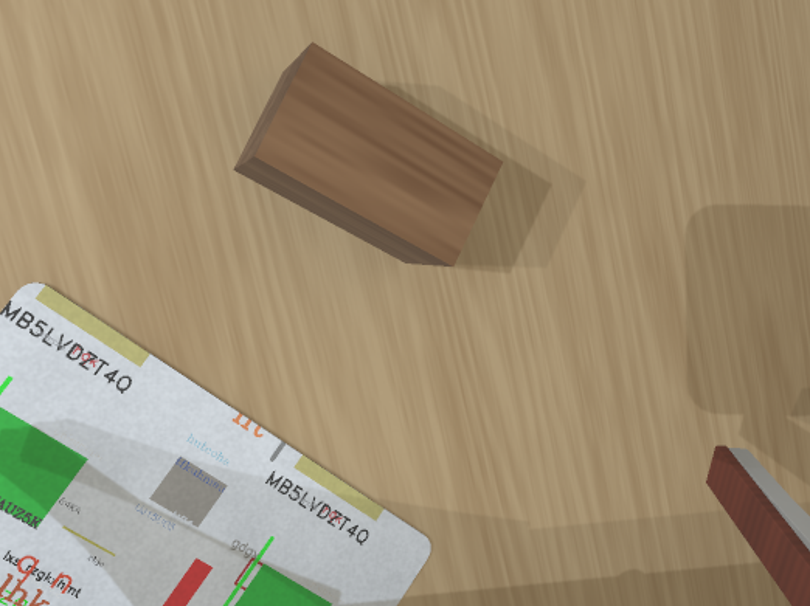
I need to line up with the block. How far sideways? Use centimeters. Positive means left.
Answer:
-0.5
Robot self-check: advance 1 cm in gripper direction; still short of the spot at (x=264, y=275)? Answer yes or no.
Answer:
Yes.
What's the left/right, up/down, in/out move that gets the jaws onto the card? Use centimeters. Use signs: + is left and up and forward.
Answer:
(3.4, -1.9, 1.1)
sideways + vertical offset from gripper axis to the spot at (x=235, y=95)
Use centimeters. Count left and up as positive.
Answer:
(1.7, 4.5)
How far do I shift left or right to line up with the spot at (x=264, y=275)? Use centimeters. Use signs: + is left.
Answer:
1.2
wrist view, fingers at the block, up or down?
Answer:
up
